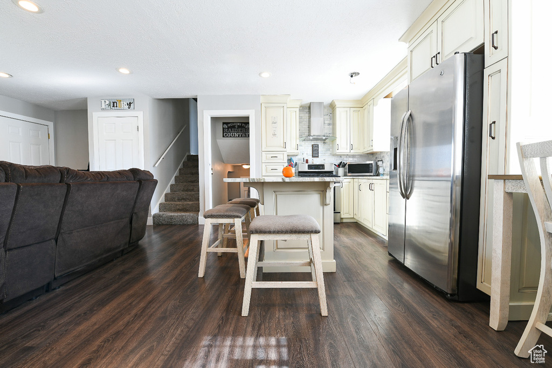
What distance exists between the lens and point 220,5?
221 centimetres

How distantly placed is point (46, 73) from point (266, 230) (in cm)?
426

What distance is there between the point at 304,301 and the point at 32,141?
657cm

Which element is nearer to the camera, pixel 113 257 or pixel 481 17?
pixel 481 17

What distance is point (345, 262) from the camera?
2.54 metres

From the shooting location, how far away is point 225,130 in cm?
603

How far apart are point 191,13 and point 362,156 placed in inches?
156

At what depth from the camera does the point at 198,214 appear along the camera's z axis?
4.81 meters

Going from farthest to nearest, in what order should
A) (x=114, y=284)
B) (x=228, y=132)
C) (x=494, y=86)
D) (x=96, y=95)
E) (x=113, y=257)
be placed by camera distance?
(x=228, y=132) → (x=96, y=95) → (x=113, y=257) → (x=114, y=284) → (x=494, y=86)

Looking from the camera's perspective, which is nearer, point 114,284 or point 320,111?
point 114,284

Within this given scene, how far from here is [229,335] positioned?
1.35 metres

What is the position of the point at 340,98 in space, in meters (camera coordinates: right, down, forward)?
(1.20, -1.60, 4.89)

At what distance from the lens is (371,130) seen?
14.9ft

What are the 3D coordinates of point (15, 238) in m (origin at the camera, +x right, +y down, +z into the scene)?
(-1.51, 0.32, 1.52)

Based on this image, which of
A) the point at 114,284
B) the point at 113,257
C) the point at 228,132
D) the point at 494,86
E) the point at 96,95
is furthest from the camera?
the point at 228,132

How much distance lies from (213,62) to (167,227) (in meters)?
2.76

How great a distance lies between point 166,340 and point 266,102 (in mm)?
4164

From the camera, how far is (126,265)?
2.47m

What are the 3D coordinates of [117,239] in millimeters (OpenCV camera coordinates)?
(-1538, 538, 2543)

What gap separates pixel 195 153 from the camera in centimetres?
720

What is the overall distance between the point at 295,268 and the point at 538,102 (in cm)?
185

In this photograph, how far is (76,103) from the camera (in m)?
5.29

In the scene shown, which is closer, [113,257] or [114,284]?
[114,284]
